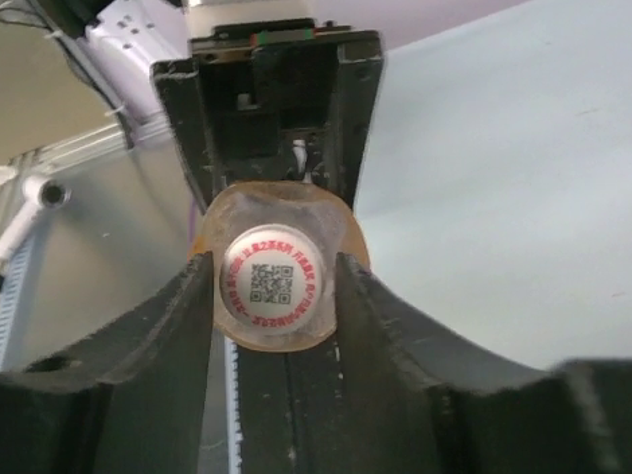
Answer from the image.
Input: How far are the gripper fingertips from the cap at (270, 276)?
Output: roughly 0.007 m
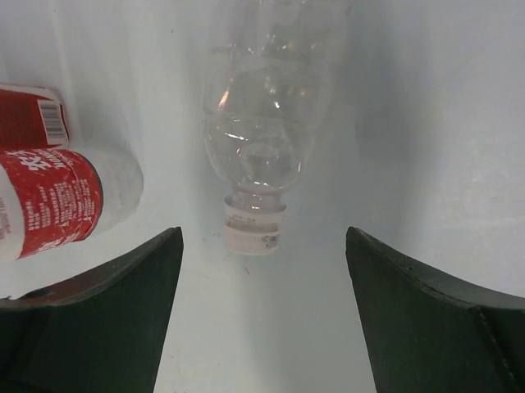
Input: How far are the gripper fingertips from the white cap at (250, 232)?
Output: roughly 0.010 m
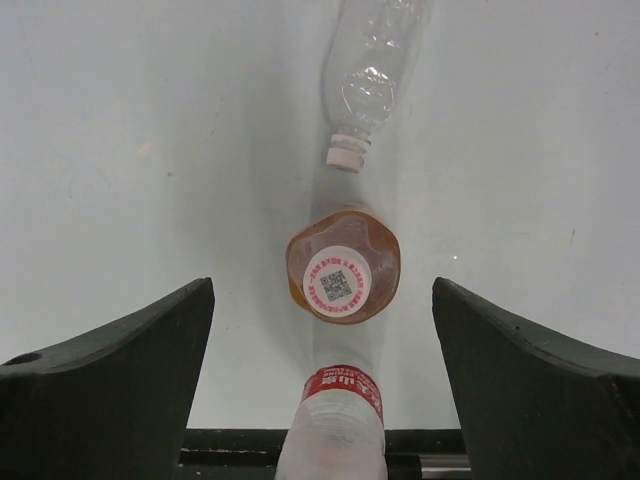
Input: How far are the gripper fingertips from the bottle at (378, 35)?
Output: roughly 0.231 m
